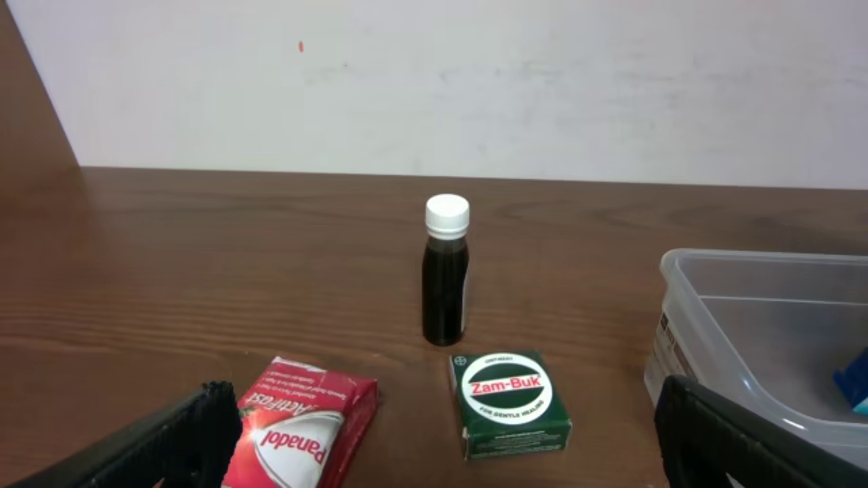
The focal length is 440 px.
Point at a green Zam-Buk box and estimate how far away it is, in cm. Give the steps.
Pixel: (509, 399)
Opposite edges: (457, 407), (560, 398)
Size in pixels = sqrt((560 - 457)^2 + (407 - 398)^2) = 103 px
True size ≈ 6.4 cm
Distance from the camera = focal length * true size / size in pixels = 440 * 6.4 / 103 = 27.3 cm
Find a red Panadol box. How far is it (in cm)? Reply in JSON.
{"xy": [301, 427], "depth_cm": 23.8}
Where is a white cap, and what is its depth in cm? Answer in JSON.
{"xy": [448, 216], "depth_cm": 28.7}
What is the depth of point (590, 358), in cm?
33.4
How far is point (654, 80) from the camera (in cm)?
53.4
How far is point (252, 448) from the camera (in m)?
0.230
